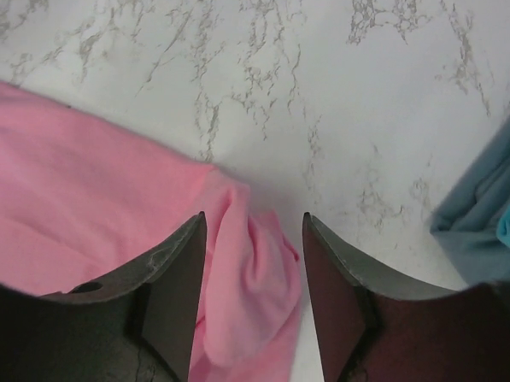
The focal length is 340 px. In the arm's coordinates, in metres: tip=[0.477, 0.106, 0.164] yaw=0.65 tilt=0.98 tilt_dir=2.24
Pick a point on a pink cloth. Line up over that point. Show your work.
Pink cloth: pixel (85, 194)
Spot straight below the gripper: (259, 220)
Gap right in the image ≈ -0.167 m
Gap up in the image ≈ 0.024 m
Image right, in the arm's axes = (cos(yaw), sin(yaw)) = (cos(0.65), sin(0.65)) = (0.796, 0.605)
Image up, in the arm's axes = (-sin(yaw), cos(yaw)) = (-0.605, 0.796)
Move = gap right · image right + gap up · image up = -0.167 · (0.796, 0.605) + 0.024 · (-0.605, 0.796) = (-0.147, -0.082) m
Target = tip + move = (0.477, 0.106) + (-0.147, -0.082) = (0.330, 0.024) m
Length of the move = √((-0.147)² + (-0.082)²) = 0.168 m
Lined up already (within 0.02 m)? 0.168 ≥ 0.02, so no
